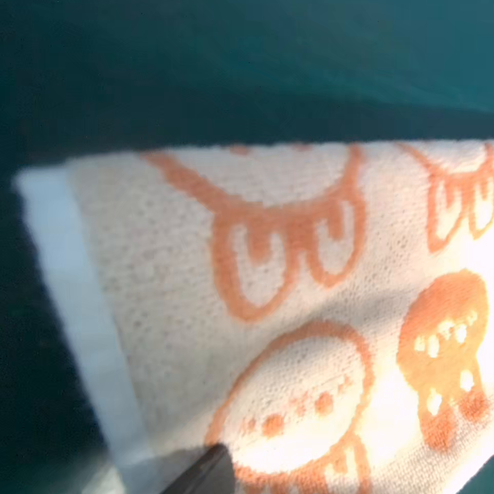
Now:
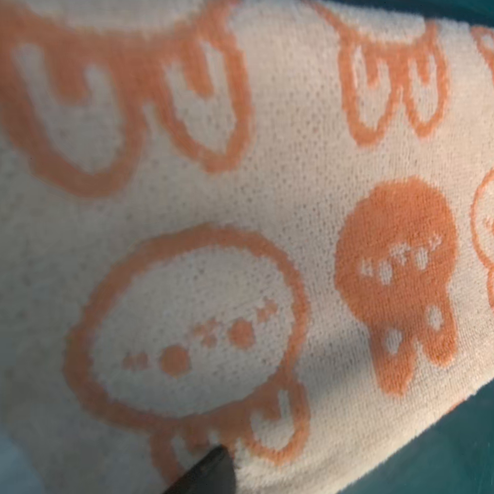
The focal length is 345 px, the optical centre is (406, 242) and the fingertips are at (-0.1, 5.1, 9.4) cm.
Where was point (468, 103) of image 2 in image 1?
out of view
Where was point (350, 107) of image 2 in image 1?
[431, 227]
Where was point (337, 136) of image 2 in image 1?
[418, 249]
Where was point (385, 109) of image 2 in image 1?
[454, 224]
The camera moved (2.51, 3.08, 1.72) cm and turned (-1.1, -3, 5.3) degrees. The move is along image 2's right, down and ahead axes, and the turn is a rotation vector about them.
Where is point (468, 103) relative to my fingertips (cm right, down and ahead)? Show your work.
Same point in image 1: out of view, so can't triangulate
Estimated depth ≈ 12.5 cm
Right of the camera ≈ 2.3 cm
Down from the camera ≈ -4.7 cm
Offset = (right, down, depth) - fingertips = (2.3, -4.7, 12.5) - (-0.1, 5.1, 9.4) = (2.4, -9.8, 3.1) cm
If I closed now, would that point be between the fingertips? no
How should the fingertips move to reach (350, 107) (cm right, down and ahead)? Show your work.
Same point in image 1: (431, 227)
Lens distortion: small
Without the rotation = (431, 227) rotated by (1.1, 3, -5.3) degrees = (447, 217)
Parallax in y = 217 - 107 = 110 px
Pixels from centre = 217 - 242 = -25 px
Depth = (focal length × move down - pixels from centre × move ahead) / parallax = (345 × 3.08 - (-25) × 1.72) / 110 = (1062.6 - (-43)) / 110 = 1105.6 / 110 = 10.1 cm
Right of the camera ≈ -1.6 cm
Down from the camera ≈ -3.6 cm
Offset = (right, down, depth) - fingertips = (-1.6, -3.6, 10.1) - (-0.1, 5.1, 9.4) = (-1.5, -8.7, 0.7) cm
If I closed now, would that point be between the fingertips? no
